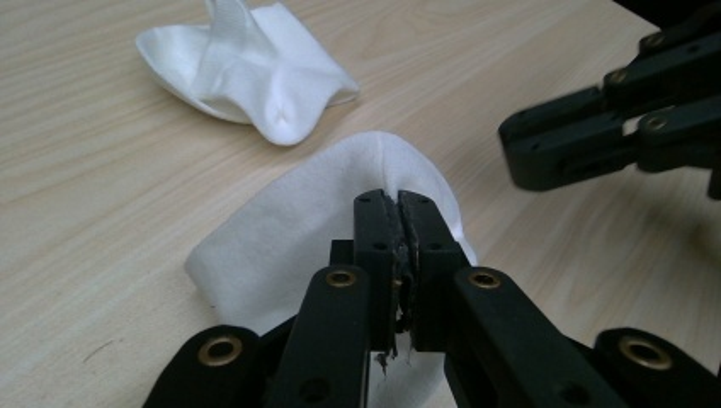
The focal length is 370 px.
Compared to the spot at (410, 310), how much farther from the lens is the spot at (687, 29)?
0.063 m
Find the distance between the spot at (497, 97) and the camera.
0.243 m
What's the depth of the spot at (373, 121) in this frame?
0.207 m
If you stretched a string from the spot at (410, 310) straight to the spot at (616, 53), how long would it be?
0.344 m
